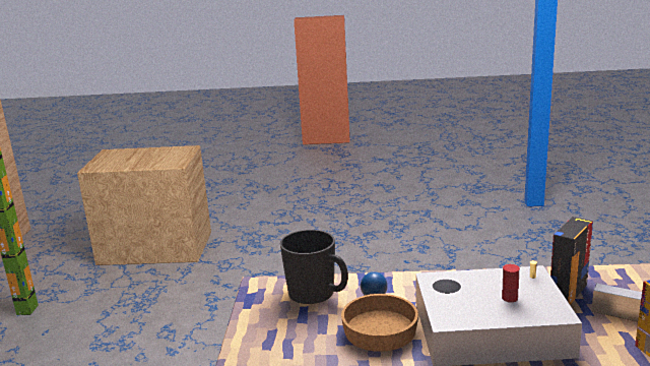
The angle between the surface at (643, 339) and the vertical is 0°.
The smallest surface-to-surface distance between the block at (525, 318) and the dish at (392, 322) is 0.006 m.
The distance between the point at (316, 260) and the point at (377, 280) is 0.092 m.
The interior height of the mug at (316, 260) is 0.078 m.
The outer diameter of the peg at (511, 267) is 0.021 m.
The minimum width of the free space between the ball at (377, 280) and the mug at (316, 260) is 0.022 m.
